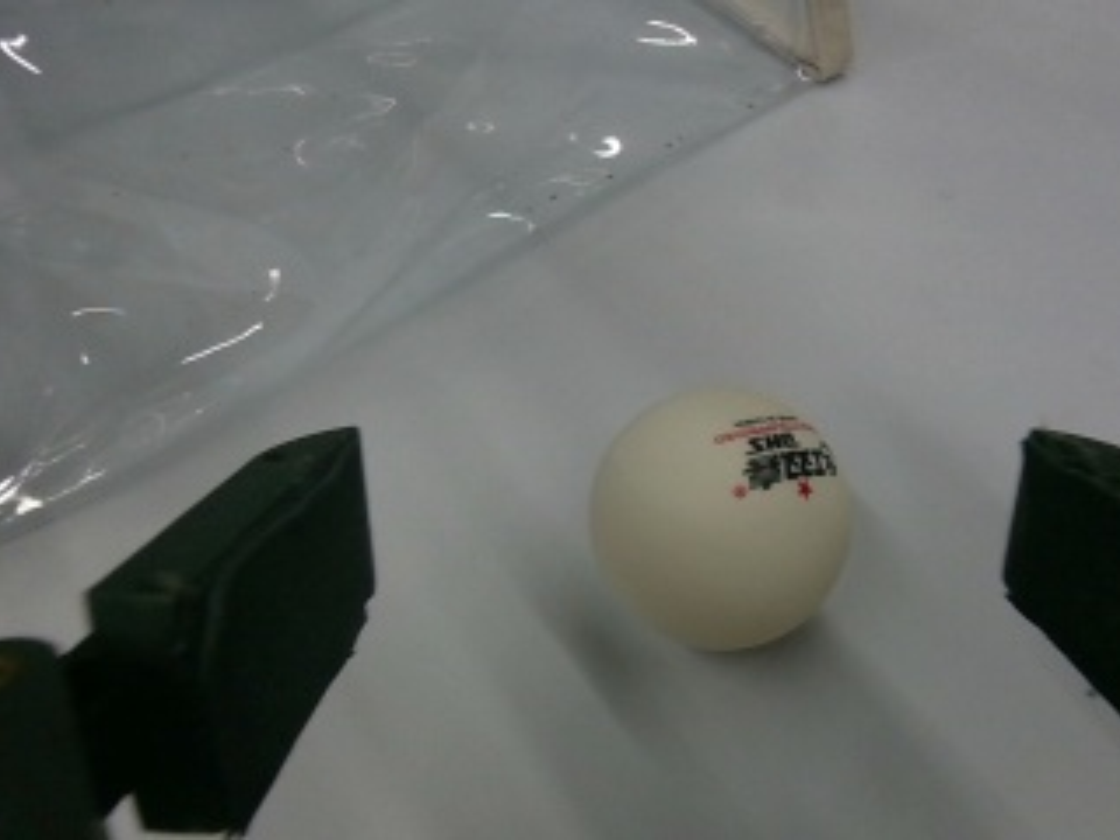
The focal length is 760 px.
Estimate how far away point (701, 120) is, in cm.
19.4
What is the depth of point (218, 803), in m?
0.06
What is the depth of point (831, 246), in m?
0.17
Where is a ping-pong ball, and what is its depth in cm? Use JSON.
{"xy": [722, 498], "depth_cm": 10.0}
